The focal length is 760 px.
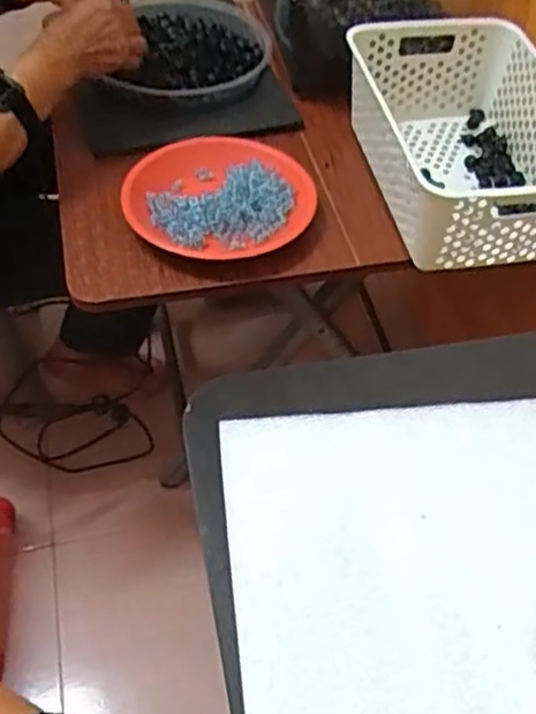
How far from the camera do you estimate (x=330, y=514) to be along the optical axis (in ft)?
1.13

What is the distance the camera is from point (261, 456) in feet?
1.21

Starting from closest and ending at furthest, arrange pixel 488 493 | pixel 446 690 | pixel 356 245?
1. pixel 446 690
2. pixel 488 493
3. pixel 356 245

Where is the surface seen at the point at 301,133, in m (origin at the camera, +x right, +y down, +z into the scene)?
(0.041, -0.271, 0.922)

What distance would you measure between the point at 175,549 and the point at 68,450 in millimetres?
237

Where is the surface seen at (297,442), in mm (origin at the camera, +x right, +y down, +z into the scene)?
(15, 42, 370)

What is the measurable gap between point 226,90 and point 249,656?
76.5 centimetres

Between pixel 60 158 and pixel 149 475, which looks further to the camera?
pixel 149 475

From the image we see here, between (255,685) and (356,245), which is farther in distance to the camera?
(356,245)

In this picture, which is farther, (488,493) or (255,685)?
(488,493)

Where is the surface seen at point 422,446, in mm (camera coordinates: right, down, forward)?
(76, 44, 368)

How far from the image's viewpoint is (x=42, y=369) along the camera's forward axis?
1.23 metres

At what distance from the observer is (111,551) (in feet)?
3.78

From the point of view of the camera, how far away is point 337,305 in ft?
3.30

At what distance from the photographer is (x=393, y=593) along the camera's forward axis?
31.9 cm

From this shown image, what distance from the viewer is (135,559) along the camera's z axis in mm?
1141

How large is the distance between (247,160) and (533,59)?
1.182 feet

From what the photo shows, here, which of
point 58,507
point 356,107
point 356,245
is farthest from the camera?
point 58,507

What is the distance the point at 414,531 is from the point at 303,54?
755 mm

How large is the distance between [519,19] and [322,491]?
831mm

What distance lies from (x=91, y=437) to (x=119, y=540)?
0.17 m

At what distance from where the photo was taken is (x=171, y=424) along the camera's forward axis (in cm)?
123.8

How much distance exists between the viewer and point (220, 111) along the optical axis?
0.94 metres
